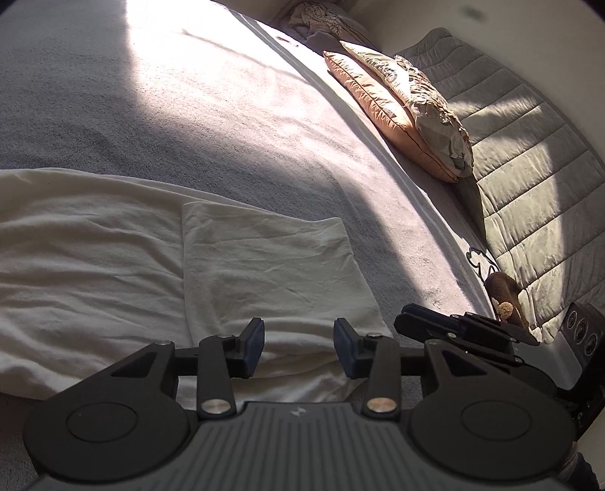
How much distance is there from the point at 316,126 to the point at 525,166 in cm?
85.3

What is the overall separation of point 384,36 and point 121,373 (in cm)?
224.6

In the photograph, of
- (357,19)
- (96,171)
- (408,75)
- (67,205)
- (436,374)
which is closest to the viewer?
(436,374)

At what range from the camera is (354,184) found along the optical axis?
0.415 m

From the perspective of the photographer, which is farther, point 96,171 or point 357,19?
point 357,19

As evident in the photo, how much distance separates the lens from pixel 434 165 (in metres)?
0.808

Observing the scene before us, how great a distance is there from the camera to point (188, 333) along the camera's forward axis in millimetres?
154

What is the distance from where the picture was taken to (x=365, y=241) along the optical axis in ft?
1.140

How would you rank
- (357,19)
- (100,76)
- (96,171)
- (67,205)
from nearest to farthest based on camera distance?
(67,205)
(96,171)
(100,76)
(357,19)

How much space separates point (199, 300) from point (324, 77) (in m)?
0.961

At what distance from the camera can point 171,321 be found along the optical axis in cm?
15.0

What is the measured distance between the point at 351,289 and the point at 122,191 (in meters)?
0.209

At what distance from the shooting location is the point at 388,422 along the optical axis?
0.178ft

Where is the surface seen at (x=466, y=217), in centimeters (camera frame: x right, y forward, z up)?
(59.3, 85.3, 13.6)

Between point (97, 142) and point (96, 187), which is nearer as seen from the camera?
point (96, 187)

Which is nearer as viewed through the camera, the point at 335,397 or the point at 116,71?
the point at 335,397

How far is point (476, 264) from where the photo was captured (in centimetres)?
64.4

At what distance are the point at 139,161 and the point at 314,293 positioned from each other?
186 mm

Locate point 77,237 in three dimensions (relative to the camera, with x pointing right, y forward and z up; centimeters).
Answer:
(-13.4, 13.2, 1.1)

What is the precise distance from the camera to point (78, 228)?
133mm

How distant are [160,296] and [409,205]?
50.3 centimetres

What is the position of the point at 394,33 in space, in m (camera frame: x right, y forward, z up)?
(0.678, 1.425, 1.569)

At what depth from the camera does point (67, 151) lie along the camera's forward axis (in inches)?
6.02
